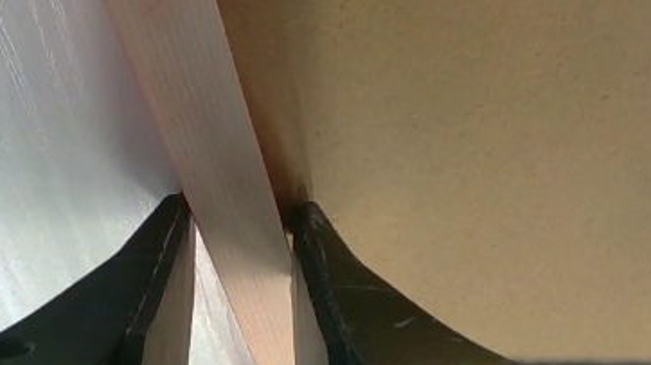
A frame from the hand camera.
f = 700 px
Laterally, the brown backing board at pixel (518, 49) lies away from the gripper tips by 5 centimeters right.
The remaining forward travel before the fingers are even with the brown backing board at pixel (518, 49) is 2 centimeters.
